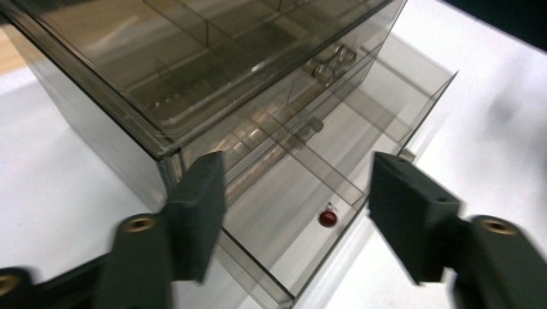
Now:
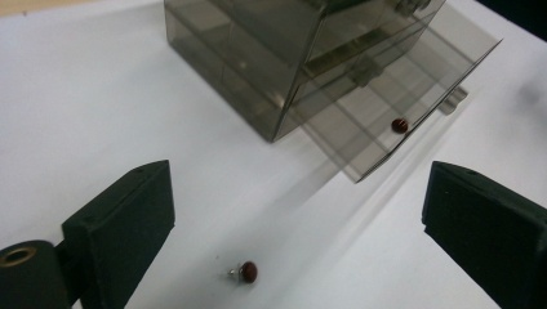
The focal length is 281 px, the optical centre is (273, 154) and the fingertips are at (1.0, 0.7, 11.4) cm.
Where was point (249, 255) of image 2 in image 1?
out of view
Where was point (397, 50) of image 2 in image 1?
[336, 98]
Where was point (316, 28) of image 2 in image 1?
[167, 168]
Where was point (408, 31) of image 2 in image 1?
[343, 78]
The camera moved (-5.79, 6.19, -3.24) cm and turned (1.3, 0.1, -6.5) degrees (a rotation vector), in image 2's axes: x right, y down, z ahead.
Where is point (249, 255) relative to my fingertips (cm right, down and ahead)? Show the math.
Match in image 1: out of view, so can't triangulate
Estimated depth ≈ 16.4 cm
Right of the camera = (x − centre x) × depth / focal length = (249 − 273) × 16.4 / 281 = -1.4 cm
Down from the camera = (y − centre y) × depth / focal length = (255 − 154) × 16.4 / 281 = 5.9 cm
Offset = (right, down, depth) − fingertips = (-1.4, 5.9, 16.4) − (1.0, 0.7, 11.4) = (-2.4, 5.2, 5.0) cm
Between the fingers? no
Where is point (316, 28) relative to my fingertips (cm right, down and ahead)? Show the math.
Match in image 1: (167, 168)
Lens distortion: small
Corrected for the turn = (167, 168) rotated by (-1.3, -0.1, 6.5) degrees = (165, 162)
Disparity in x = 165 − 316 = -151 px
Pixels from centre = 165 − 273 = -108 px
Depth = (focal length × move right − pixels from centre × move ahead) / disparity = (281 × (-5.79) − (-108) × (-3.24)) / (-151) = (-1626.99 − 349.92) / (-151) = -1976.91 / (-151) = 13.1 cm
Right of the camera = (x − centre x) × depth / focal length = (316 − 273) × 13.1 / 281 = 2.0 cm
Down from the camera = (y − centre y) × depth / focal length = (28 − 154) × 13.1 / 281 = -5.9 cm
Offset = (right, down, depth) − fingertips = (2.0, -5.9, 13.1) − (1.0, 0.7, 11.4) = (1.0, -6.6, 1.7) cm
Between the fingers? no
